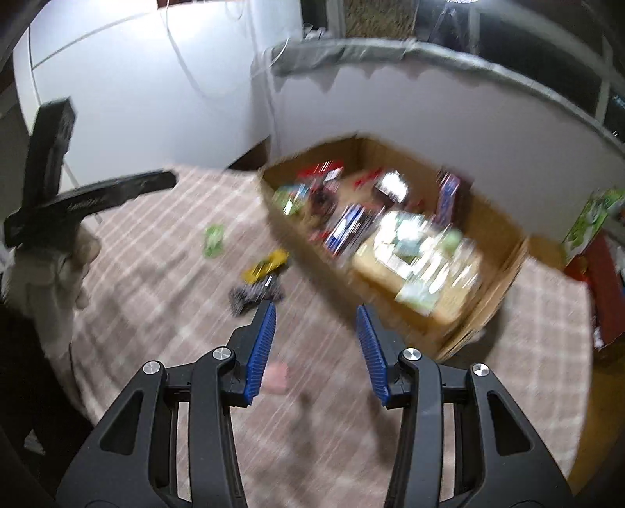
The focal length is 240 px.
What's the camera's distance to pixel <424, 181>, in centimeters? Somewhere near 25.7 centimeters.
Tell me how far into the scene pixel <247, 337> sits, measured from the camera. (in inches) About 3.5 inches.
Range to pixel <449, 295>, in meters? 0.165 meters, roughly.
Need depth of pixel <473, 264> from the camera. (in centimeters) About 17.7 centimeters from the camera.
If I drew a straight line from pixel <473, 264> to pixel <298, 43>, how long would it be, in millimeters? Around 719 millimeters, point to point.
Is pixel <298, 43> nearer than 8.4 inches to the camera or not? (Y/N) N
